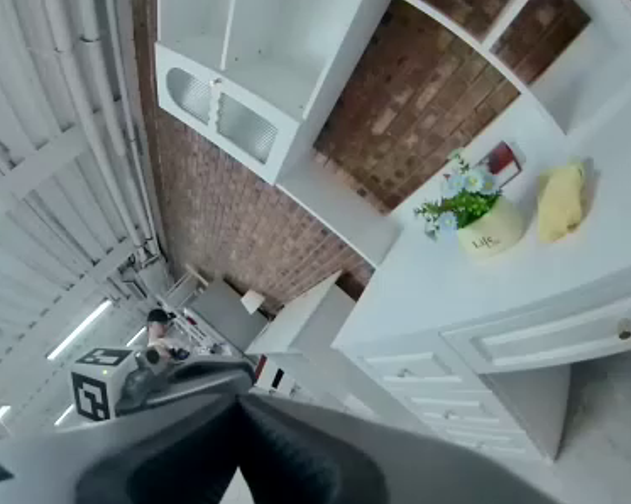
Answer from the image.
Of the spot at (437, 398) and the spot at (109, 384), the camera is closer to the spot at (109, 384).
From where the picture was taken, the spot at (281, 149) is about 82.6 cm away.
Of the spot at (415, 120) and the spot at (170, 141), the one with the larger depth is the spot at (170, 141).
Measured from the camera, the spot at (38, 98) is 89.0 cm away.
